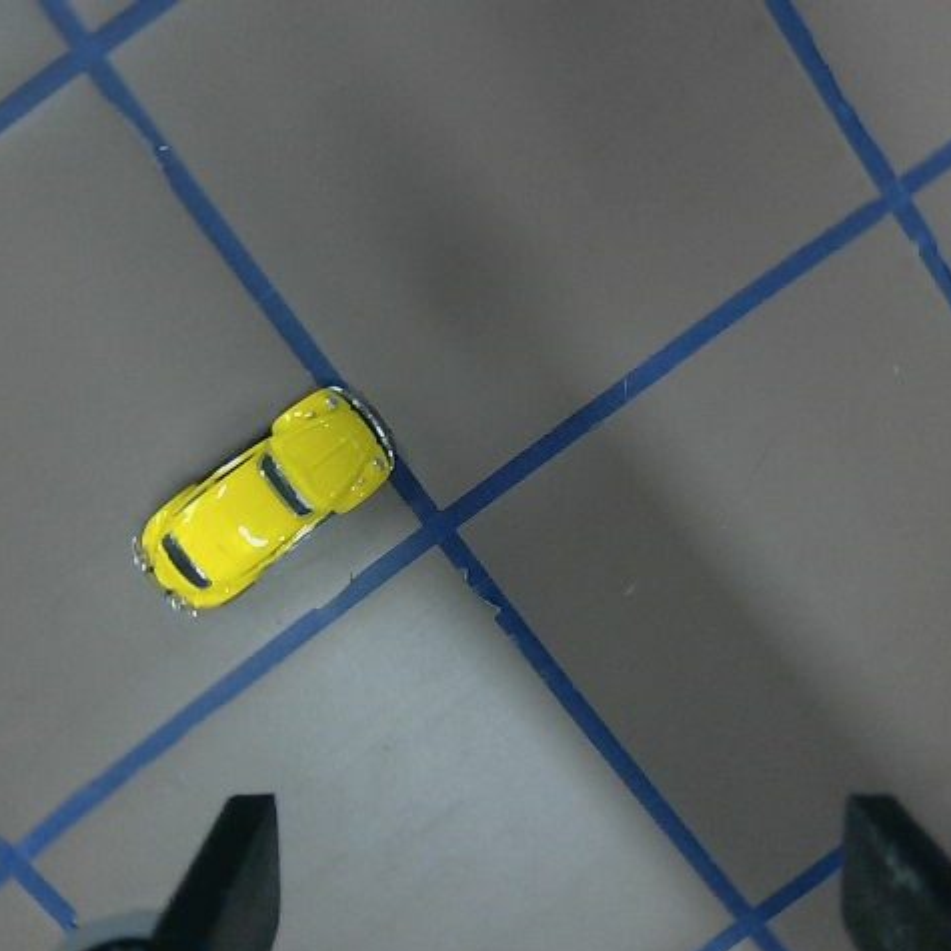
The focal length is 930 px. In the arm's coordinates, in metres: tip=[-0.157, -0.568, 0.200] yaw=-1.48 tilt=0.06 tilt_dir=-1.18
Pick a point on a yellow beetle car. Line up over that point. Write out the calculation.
Yellow beetle car: at (327, 455)
Where the gripper would land: (489, 582)
Offset right in the image ~ -0.061 m
Offset up in the image ~ 0.051 m
Image right, in the arm's axes = (cos(yaw), sin(yaw)) = (cos(-1.48), sin(-1.48)) = (0.091, -0.996)
Image up, in the arm's axes = (-sin(yaw), cos(yaw)) = (0.996, 0.091)
Move = offset right * image right + offset up * image up = -0.061 * (0.091, -0.996) + 0.051 * (0.996, 0.091) = (0.045, 0.065) m
Target = tip + move = (-0.157, -0.568) + (0.045, 0.065) = (-0.112, -0.503) m
Length of the move = sqrt(0.045**2 + 0.065**2) = 0.079 m
Already lined up (within 0.02 m)? 0.079 >= 0.02, so no
